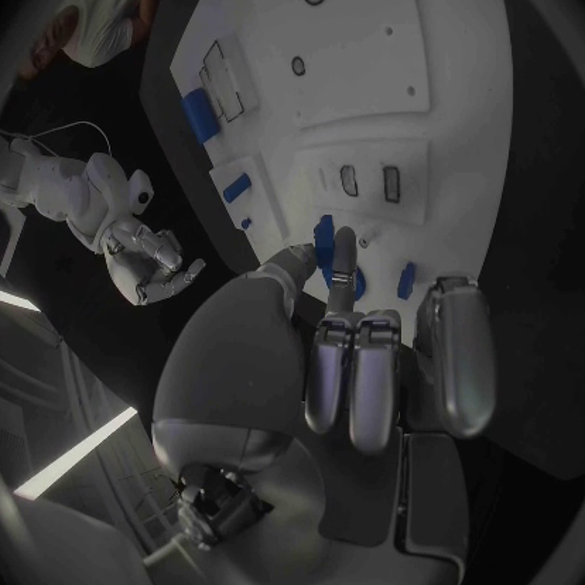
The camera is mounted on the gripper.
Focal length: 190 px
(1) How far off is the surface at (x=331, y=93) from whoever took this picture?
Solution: 10.4 cm or so.
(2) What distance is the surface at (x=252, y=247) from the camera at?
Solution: 40.3 cm from the camera.
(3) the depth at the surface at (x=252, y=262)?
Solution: 45.2 cm, roughly.
